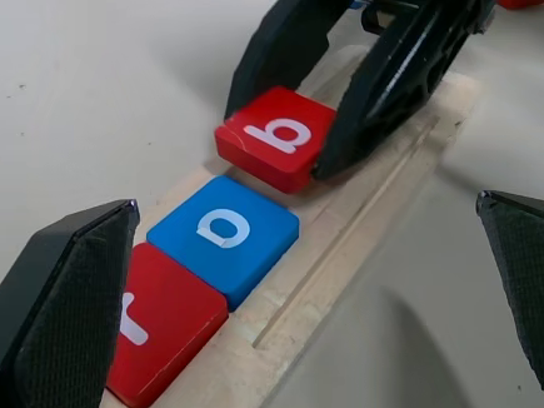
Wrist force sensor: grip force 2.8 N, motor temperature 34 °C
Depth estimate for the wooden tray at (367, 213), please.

Approx. 151 mm

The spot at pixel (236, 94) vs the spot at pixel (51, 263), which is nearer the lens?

The spot at pixel (51, 263)

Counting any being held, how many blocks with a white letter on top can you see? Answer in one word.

Three

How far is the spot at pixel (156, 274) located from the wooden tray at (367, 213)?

Approx. 65 mm

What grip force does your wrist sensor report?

The reported grip force is 2.8 N.

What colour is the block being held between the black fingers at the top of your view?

Red

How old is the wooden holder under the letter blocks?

Can't tell from the photo

